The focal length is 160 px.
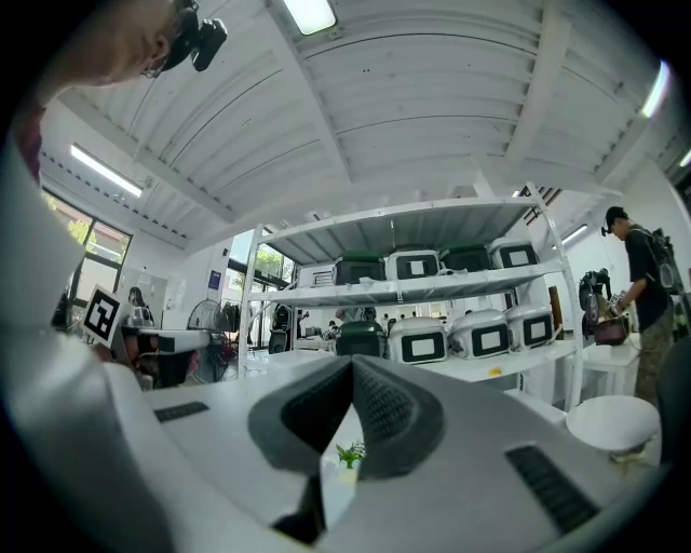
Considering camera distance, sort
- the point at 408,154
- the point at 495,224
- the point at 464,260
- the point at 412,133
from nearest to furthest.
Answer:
the point at 464,260 < the point at 495,224 < the point at 412,133 < the point at 408,154

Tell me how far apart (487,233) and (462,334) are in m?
0.84

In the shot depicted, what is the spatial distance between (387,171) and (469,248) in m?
1.34

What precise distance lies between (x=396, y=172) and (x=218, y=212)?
250.7cm

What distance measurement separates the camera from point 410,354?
79.0 centimetres

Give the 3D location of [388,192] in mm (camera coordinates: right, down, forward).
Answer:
(406, -918, 1671)

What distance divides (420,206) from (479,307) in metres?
3.81

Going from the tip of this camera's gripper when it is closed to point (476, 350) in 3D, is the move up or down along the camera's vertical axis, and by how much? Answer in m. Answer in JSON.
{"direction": "down", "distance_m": 0.340}

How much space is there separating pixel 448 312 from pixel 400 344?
509.5 cm

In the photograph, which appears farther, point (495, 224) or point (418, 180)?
point (418, 180)

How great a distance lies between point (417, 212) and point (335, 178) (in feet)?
4.40

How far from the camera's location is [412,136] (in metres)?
1.26

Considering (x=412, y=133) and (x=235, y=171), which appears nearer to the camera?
(x=412, y=133)

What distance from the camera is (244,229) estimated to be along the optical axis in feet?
7.31

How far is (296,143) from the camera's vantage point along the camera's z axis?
130.5cm

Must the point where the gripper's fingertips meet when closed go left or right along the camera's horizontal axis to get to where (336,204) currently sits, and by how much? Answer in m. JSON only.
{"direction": "left", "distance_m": 0.180}

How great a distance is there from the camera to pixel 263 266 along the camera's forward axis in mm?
4928

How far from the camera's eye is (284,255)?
136.9 centimetres

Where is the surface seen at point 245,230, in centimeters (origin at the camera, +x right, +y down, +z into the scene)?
(-167.8, -70.7, 225.8)

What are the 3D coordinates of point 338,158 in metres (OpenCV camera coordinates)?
(-0.124, -1.103, 1.334)

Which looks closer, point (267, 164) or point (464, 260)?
point (464, 260)

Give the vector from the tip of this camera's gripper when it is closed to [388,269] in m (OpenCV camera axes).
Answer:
(0.217, -0.086, 0.813)

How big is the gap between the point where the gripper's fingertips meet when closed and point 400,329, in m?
0.82

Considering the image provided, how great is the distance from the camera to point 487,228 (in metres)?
0.97

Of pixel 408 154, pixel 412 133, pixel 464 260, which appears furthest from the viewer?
pixel 408 154

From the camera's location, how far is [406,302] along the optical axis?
1252 millimetres

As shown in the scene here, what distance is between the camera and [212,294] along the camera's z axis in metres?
3.24
